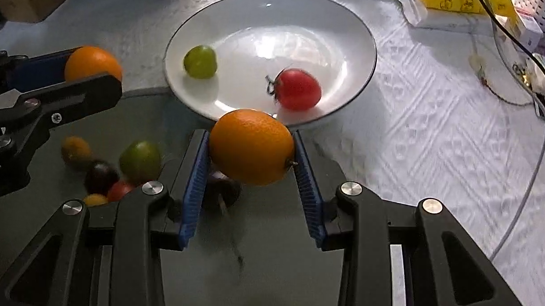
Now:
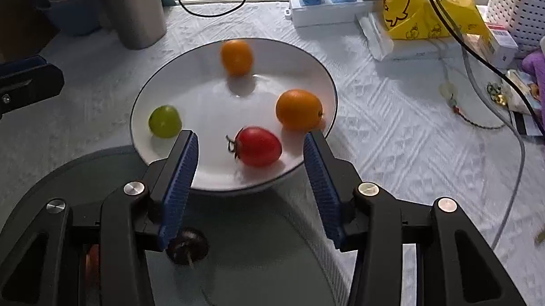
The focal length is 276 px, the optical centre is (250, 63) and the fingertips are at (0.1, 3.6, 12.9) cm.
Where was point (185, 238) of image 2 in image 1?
[217, 179]
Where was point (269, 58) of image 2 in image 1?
[309, 11]
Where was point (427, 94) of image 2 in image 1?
[458, 63]
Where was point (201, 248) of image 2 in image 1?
[233, 191]
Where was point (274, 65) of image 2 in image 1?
[313, 18]
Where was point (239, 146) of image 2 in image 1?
[280, 86]
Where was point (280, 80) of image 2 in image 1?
[319, 32]
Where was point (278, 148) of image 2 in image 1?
[318, 92]
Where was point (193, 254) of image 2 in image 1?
[225, 197]
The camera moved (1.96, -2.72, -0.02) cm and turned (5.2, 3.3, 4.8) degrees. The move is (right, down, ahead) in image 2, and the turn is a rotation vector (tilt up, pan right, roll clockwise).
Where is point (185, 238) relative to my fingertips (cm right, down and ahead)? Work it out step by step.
Same point in image 1: (217, 179)
Lens distortion: too large to triangulate
Estimated depth: about 14.3 cm
Right of the camera: about -4.0 cm
Down from the camera: about 10.9 cm
From the fingertips = (right, down, depth) - fingertips = (-4.0, 10.9, 14.3) - (0.1, 3.6, 12.9) = (-4.1, 7.3, 1.4) cm
Between the fingers? no
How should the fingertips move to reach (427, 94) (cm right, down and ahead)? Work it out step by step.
Same point in image 1: (458, 63)
Lens distortion: too large to triangulate
Estimated depth: about 22.7 cm
Right of the camera: about 17.3 cm
Down from the camera: about 3.0 cm
From the fingertips = (right, down, depth) - fingertips = (17.3, 3.0, 22.7) - (0.1, 3.6, 12.9) = (17.2, -0.6, 9.8) cm
Between the fingers? no
